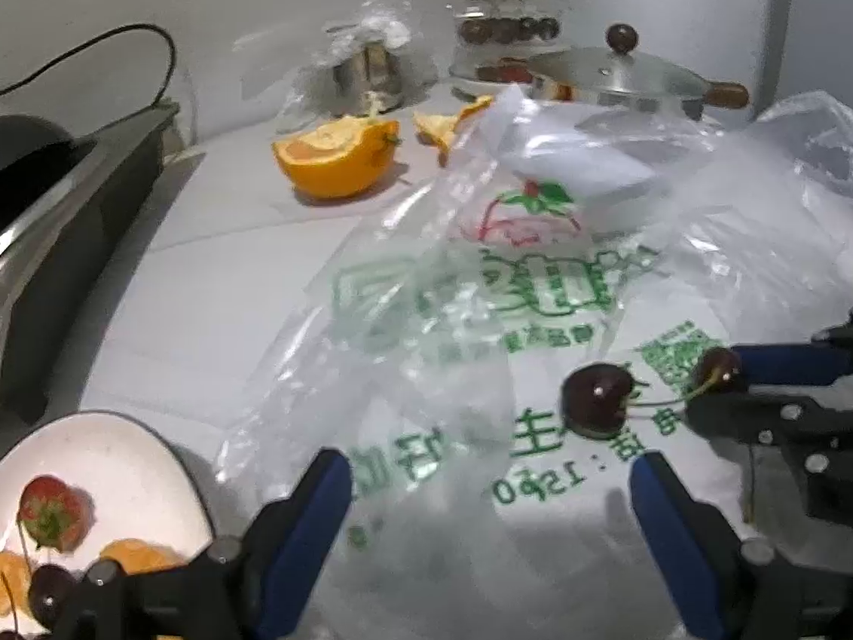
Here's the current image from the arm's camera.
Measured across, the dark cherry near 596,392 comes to 2.6 cm.
